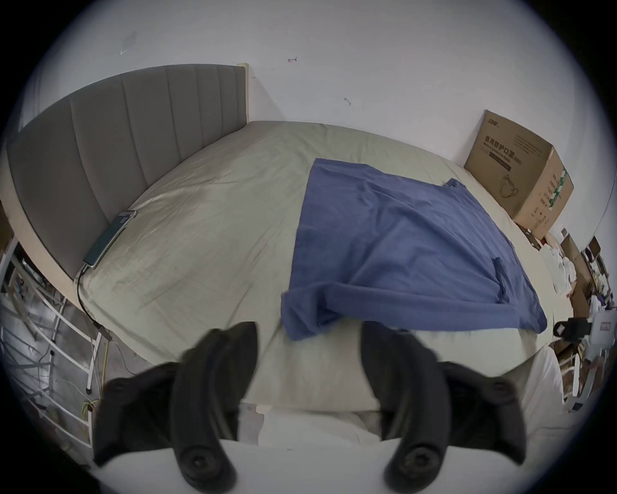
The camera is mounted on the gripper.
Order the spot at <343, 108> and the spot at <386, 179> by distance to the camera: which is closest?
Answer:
The spot at <386, 179>
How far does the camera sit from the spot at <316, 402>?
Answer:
About 140 mm
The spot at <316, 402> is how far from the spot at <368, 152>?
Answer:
About 726 mm
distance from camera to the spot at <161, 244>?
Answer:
About 244 mm
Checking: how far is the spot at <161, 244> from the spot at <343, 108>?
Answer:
About 1085 mm
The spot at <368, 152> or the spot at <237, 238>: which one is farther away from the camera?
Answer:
The spot at <368, 152>
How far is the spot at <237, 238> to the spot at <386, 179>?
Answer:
About 414 mm
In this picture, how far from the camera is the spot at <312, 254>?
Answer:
About 261 mm
